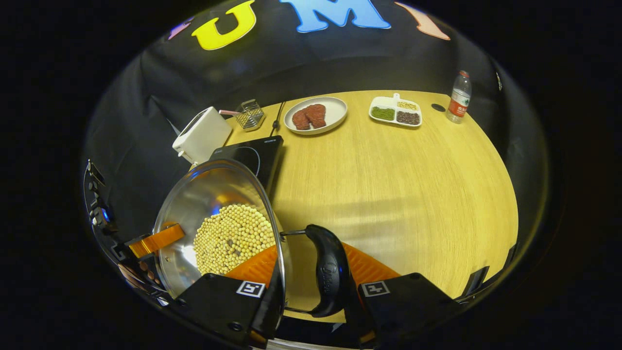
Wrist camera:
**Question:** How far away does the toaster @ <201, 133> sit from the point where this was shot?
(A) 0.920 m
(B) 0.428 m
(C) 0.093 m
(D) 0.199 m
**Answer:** B

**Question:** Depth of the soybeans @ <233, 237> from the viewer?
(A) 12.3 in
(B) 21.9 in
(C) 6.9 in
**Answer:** C

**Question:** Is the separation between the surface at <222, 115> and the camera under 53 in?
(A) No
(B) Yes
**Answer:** B

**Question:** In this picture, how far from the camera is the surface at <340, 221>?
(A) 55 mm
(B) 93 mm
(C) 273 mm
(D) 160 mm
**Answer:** C

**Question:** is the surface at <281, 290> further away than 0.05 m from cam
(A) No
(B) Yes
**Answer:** B

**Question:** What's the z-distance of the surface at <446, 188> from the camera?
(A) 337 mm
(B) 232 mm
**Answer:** B

